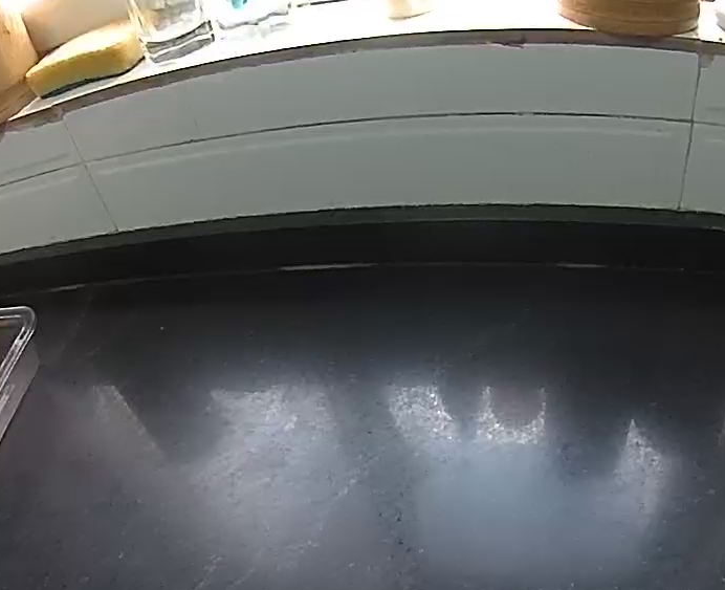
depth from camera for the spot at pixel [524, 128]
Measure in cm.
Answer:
40.1
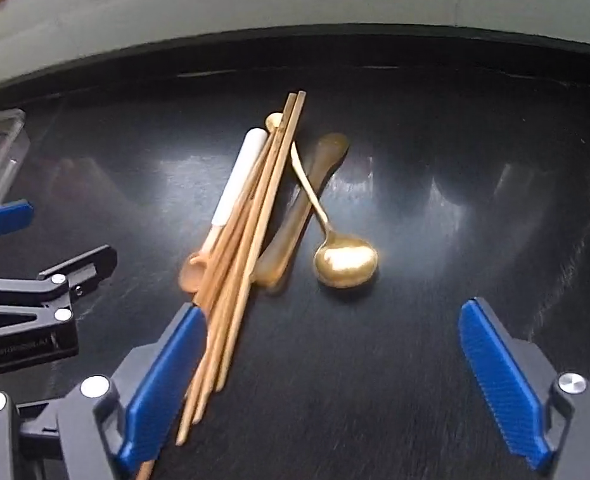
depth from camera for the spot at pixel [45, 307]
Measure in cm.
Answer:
14.4
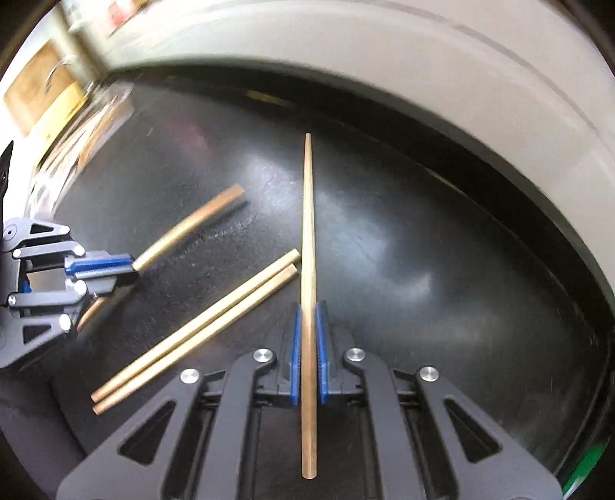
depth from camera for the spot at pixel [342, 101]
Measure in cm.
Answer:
16.1
